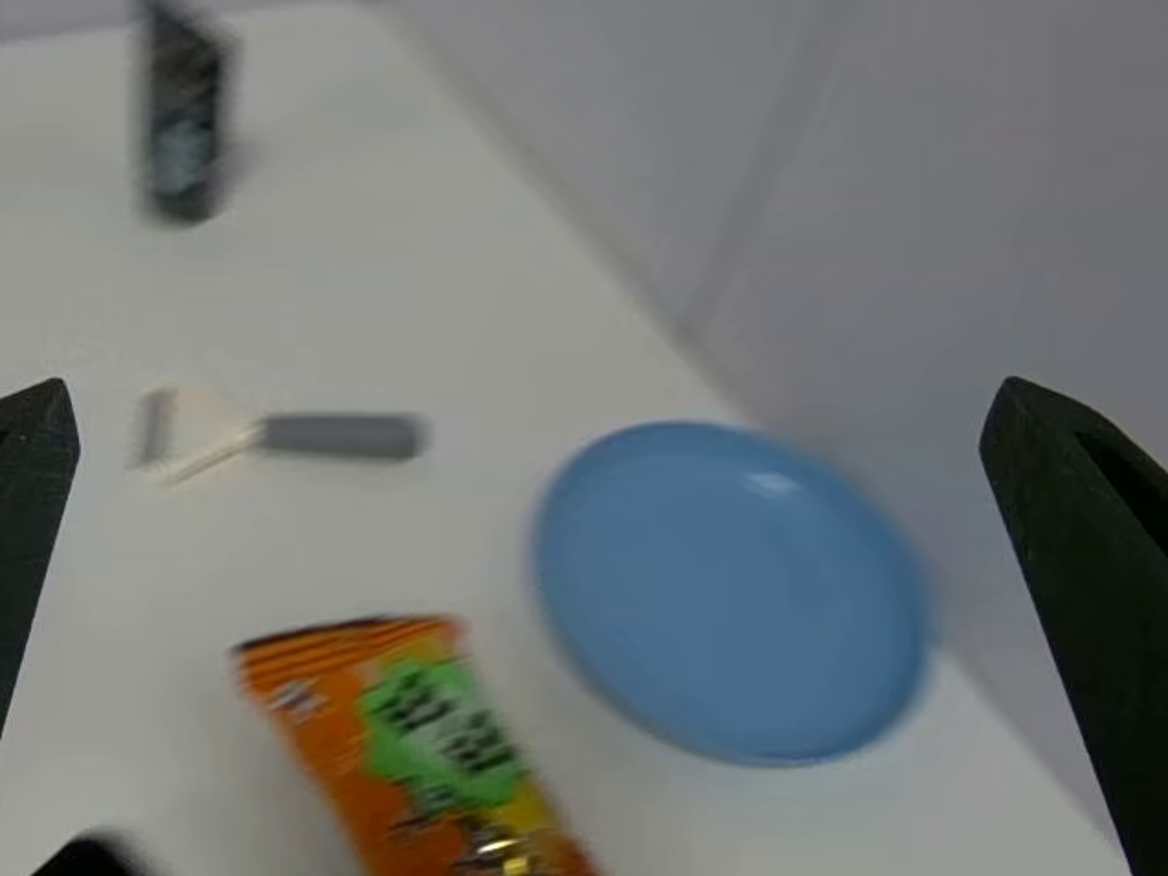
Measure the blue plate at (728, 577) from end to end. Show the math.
Actual size ≈ 20.0 cm
Edges: (542, 505), (916, 684)
Size in the image = sqrt((916 - 542)^2 + (684 - 505)^2) = 415 px
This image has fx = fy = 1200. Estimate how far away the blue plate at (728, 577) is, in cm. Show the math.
Depth = focal length * actual size / size in the image = 1200 * 20.0 / 415 = 57.8 cm
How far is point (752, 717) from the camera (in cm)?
55.4
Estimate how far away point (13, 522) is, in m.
0.10
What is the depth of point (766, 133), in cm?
62.7
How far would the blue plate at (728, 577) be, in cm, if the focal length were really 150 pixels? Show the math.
Depth = focal length * actual size / size in the image = 150 * 20.0 / 415 = 7.2 cm
